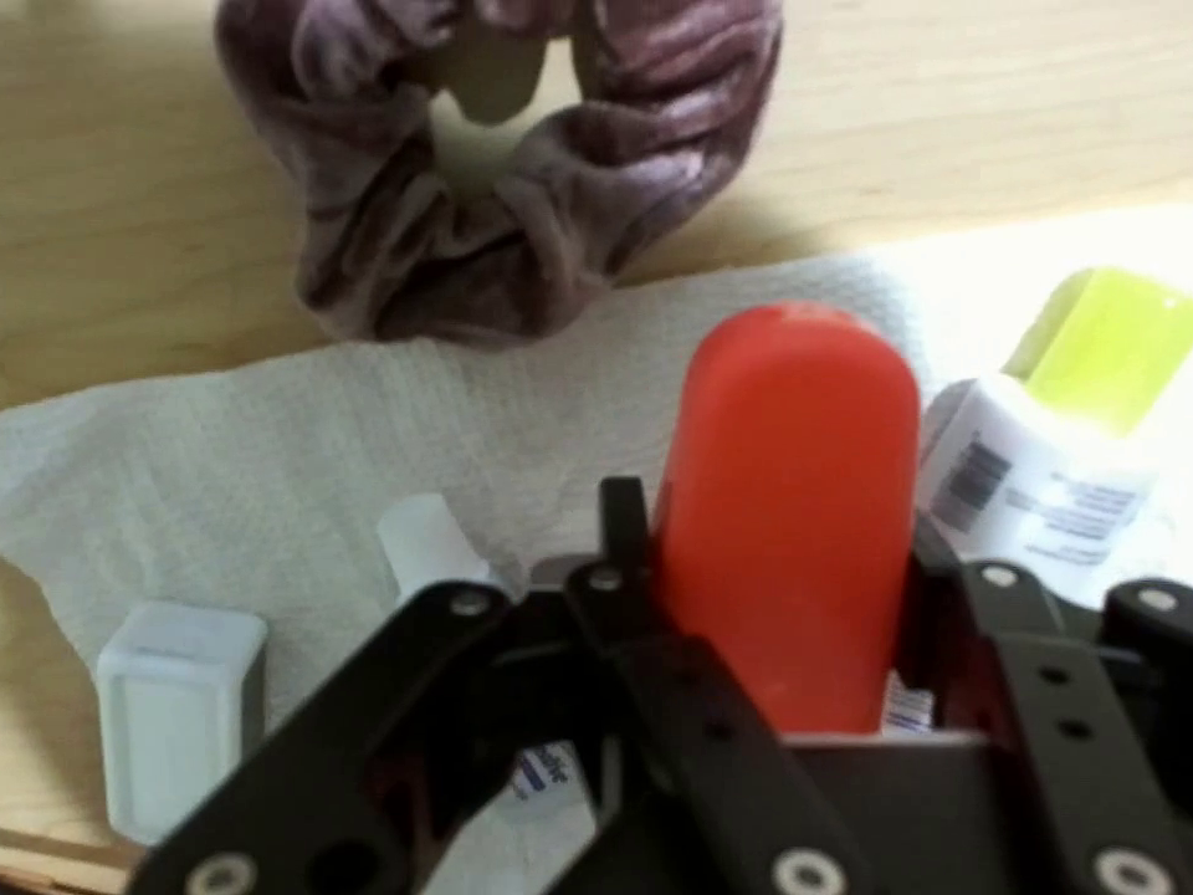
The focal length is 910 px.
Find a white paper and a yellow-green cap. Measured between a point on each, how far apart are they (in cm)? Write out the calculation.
White paper: at (193, 489), depth ~ 20.5 cm
Yellow-green cap: at (1115, 331), depth ~ 17.0 cm
Gap in the image plane ~ 18.9 cm
Depth gap = 20.5 - 17.0 = 3.5 cm
Distance = sqrt(gap in the image plane**2 + depth gap**2) = sqrt(18.9**2 + 3.5**2) = 19.2 cm
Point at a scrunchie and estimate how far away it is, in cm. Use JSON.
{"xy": [480, 271], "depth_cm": 16.4}
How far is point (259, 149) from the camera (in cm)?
17.6
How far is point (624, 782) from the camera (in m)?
0.103
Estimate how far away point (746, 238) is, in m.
0.183
